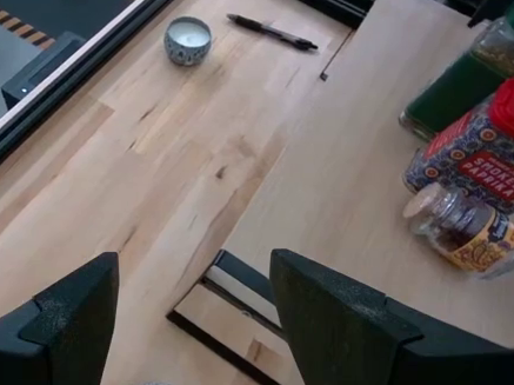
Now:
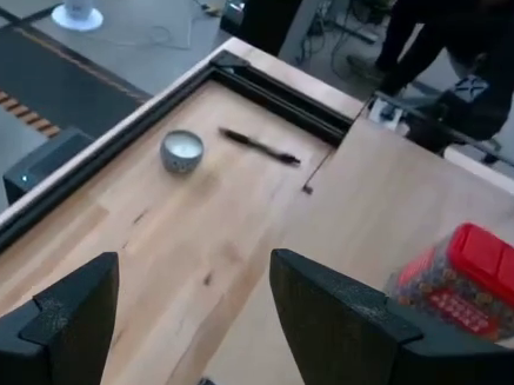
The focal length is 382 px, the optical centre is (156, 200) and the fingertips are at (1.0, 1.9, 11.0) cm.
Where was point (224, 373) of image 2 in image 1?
[239, 247]
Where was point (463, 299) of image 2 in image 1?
[500, 161]
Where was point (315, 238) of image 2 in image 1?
[333, 127]
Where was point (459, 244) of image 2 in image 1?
[502, 101]
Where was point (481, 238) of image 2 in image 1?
out of view
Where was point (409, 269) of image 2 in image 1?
[441, 138]
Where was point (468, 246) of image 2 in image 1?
[513, 101]
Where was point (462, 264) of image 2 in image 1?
[505, 121]
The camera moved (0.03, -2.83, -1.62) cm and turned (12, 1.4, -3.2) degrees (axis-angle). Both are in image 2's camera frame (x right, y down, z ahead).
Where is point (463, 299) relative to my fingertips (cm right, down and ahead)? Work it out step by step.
In image 1: (500, 161)
Lens distortion: small
With the camera's turn undone = (500, 161) rotated by (-12, -1.4, 3.2) degrees = (485, 260)
Disparity in y = 260 − 299 = -39 px
Pixels from centre = 260 − 200 = 60 px
Depth = (focal length × move down − pixels from centre × move ahead) ÷ disparity = (382 × (-2.83) − 60 × (-1.62)) ÷ (-39) = (-1081.06 − (-97.2)) ÷ (-39) = -983.86 ÷ (-39) = 25.2 cm
Right of the camera ≈ 20.6 cm
Down from the camera ≈ 6.6 cm
Offset = (right, down, depth) − fingertips = (20.6, 6.6, 25.2) − (1.0, 1.9, 11.0) = (19.6, 4.7, 14.2) cm
Would closing now pinch that exact spot? no
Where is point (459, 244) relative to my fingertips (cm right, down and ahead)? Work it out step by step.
In image 1: (502, 101)
Lens distortion: small
With the camera's turn undone = (502, 101) rotated by (-12, -1.4, 3.2) degrees = (479, 202)
Disparity in y = 202 − 244 = -42 px
Pixels from centre = 202 − 200 = 2 px
Depth = (focal length × move down − pixels from centre × move ahead) ÷ disparity = (382 × (-2.83) − 2 × (-1.62)) ÷ (-42) = (-1081.06 − (-3.24)) ÷ (-42) = -1077.82 ÷ (-42) = 25.7 cm
Right of the camera ≈ 20.7 cm
Down from the camera ≈ 3.0 cm
Offset = (right, down, depth) − fingertips = (20.7, 3.0, 25.7) − (1.0, 1.9, 11.0) = (19.7, 1.1, 14.7) cm
Would closing now pinch that exact spot? no
